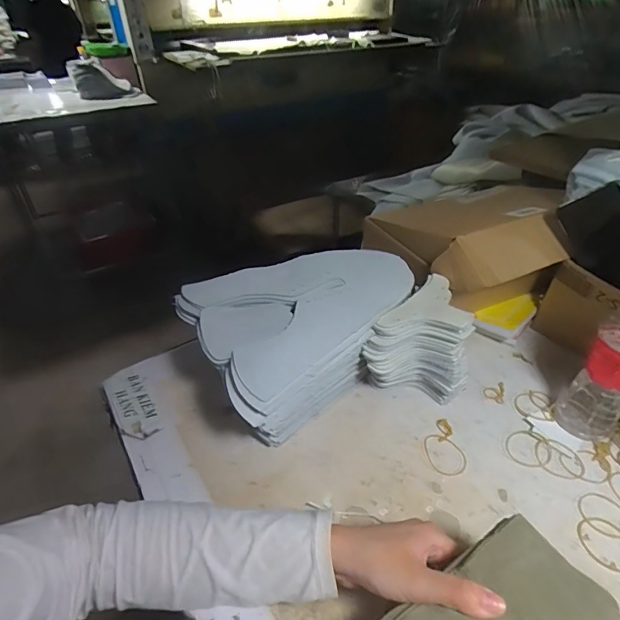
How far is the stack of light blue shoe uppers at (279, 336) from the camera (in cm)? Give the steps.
Edge pixels: (225, 389), (414, 275)
Actual span: about 27.9 cm
Apparent span = sqrt((414 - 225)^2 + (389 - 275)^2) = 221 px
Focal length: about 410 px
Distance from the camera = focal length * actual span / apparent span = 410 * 27.9 / 221 = 51.8 cm
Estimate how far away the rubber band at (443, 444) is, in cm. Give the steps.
Edge pixels: (436, 422), (461, 473)
Actual span: about 6.3 cm
Apparent span = sqrt((461 - 436)^2 + (473 - 422)^2) = 57 px
Distance from the camera = focal length * actual span / apparent span = 410 * 6.3 / 57 = 45.3 cm
